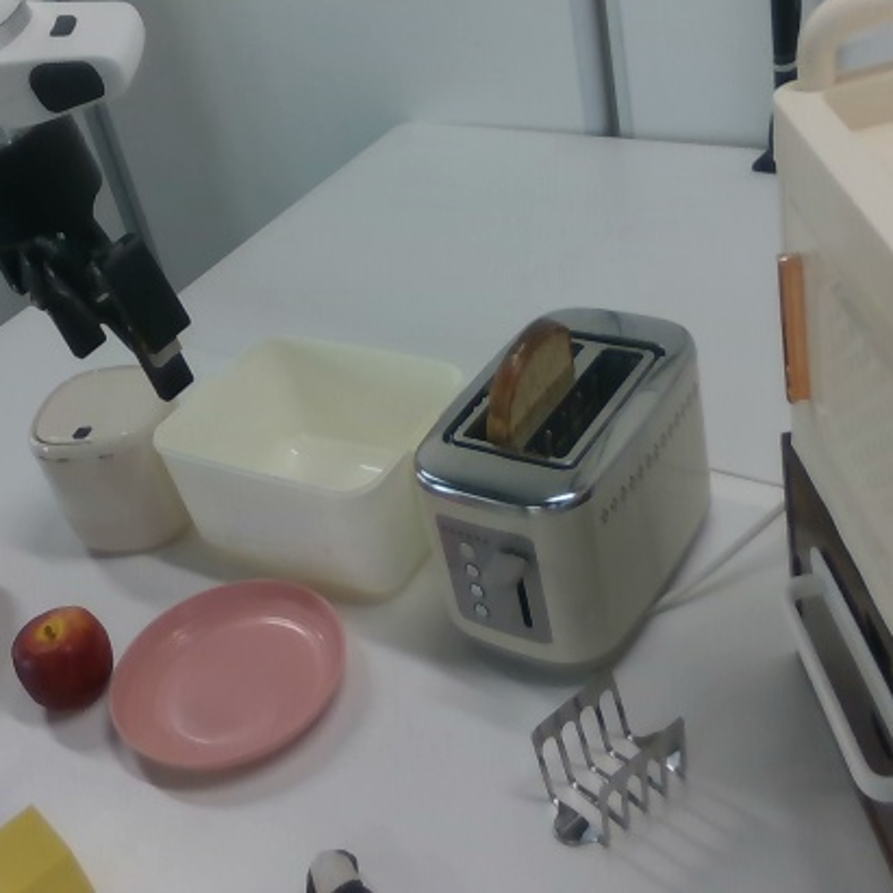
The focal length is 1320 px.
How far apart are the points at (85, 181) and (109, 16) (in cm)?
8.4
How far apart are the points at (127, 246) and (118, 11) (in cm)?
11.3
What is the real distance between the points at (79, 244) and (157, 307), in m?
0.054
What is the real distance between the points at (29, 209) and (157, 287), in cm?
7.3
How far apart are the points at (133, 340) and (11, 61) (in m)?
0.156
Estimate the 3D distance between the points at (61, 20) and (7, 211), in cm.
9.6
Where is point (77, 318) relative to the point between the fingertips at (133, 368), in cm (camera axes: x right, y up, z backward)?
-3.6, 2.9, -1.7
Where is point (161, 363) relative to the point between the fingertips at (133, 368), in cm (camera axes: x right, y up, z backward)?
2.5, 0.2, 5.8
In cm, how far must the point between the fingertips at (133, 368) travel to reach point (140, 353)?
6.8
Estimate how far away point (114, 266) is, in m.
0.650
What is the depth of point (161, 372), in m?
0.705
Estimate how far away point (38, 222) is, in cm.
65.5
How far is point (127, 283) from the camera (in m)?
0.656
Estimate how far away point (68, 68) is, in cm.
60.7
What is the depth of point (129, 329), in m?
0.688
